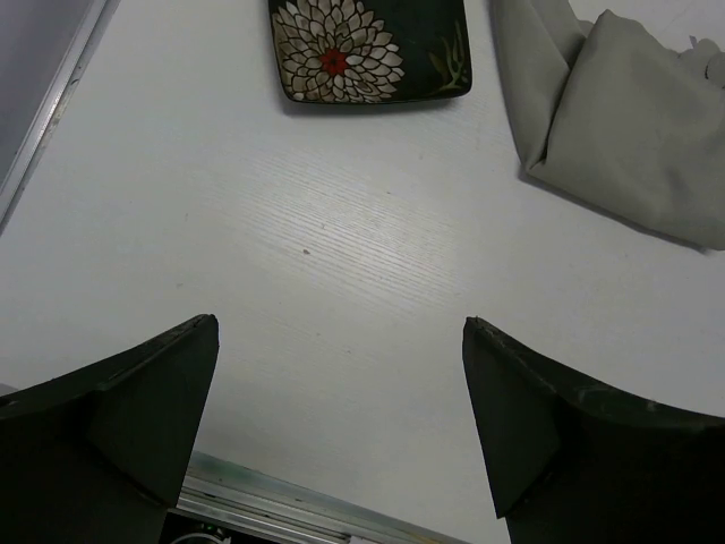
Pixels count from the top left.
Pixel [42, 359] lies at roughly 38.5 centimetres from the camera.
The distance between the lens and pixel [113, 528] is 8.9 centimetres.
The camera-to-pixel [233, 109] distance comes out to 42.4 centimetres.
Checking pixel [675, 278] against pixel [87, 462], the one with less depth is pixel [87, 462].
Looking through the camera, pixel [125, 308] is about 39.9 centimetres away.
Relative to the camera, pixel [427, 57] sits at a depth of 44.4 centimetres.
